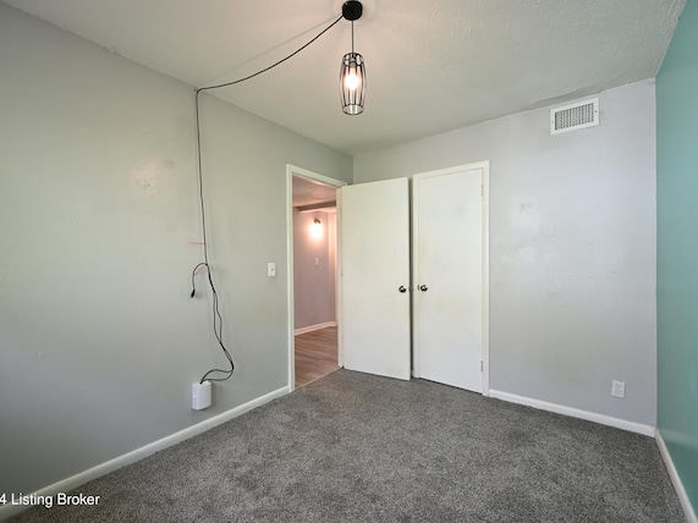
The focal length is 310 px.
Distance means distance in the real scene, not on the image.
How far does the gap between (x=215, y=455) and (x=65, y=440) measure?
2.53 ft

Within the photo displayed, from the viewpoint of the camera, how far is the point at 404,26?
1621mm

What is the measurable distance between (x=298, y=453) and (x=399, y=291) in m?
1.73

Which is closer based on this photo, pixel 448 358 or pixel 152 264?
pixel 152 264

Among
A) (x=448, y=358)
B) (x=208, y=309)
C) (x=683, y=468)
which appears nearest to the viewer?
(x=683, y=468)

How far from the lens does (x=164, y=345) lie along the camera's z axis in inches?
80.9

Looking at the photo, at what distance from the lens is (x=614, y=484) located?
164 centimetres

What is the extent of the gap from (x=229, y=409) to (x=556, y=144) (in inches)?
129

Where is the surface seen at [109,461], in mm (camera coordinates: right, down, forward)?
(-1361, 1138, 1803)

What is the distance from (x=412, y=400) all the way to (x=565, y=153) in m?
2.35

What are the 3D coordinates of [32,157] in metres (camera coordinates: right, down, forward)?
(-1.57, -0.52, 1.58)

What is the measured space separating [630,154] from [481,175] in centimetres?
100

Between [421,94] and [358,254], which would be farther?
[358,254]

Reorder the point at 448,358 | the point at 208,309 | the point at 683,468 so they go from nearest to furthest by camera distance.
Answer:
the point at 683,468
the point at 208,309
the point at 448,358

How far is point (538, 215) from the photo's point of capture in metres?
2.53

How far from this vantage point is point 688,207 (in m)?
1.48

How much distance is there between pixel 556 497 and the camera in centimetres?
156

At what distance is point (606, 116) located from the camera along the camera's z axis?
7.32ft

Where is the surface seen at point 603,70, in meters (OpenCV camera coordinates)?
(1.63, -1.23, 1.98)

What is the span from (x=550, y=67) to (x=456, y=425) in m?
2.49

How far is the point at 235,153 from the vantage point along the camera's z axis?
97.7 inches

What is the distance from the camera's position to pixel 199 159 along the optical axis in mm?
2251

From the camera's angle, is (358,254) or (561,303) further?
(358,254)
